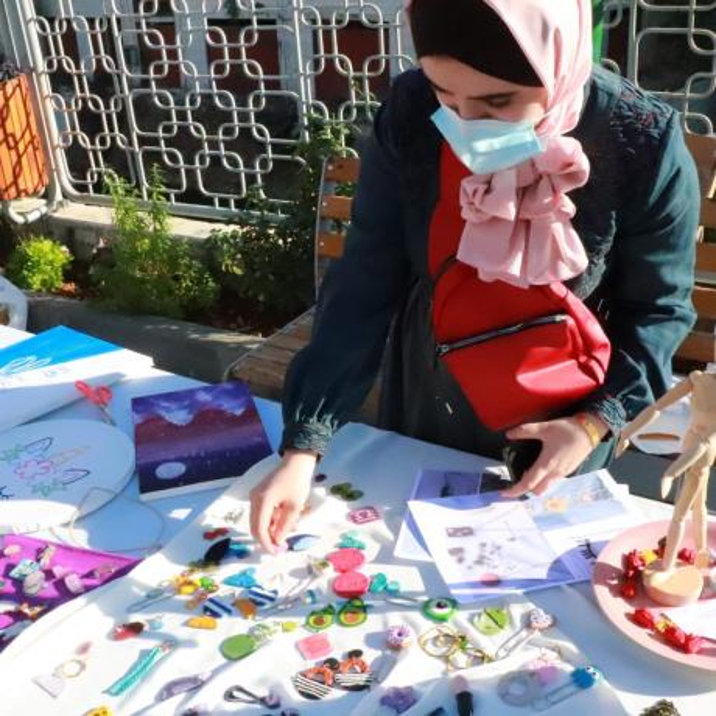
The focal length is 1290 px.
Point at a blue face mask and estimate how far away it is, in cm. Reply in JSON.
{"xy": [487, 140], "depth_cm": 144.3}
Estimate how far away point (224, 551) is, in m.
1.574
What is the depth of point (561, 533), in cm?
157.1
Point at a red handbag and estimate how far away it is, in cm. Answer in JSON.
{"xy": [506, 330], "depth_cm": 159.6}
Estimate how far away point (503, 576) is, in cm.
151.2
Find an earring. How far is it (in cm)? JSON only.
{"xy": [354, 673], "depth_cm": 140.1}
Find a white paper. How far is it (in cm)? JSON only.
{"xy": [553, 523], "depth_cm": 158.6}
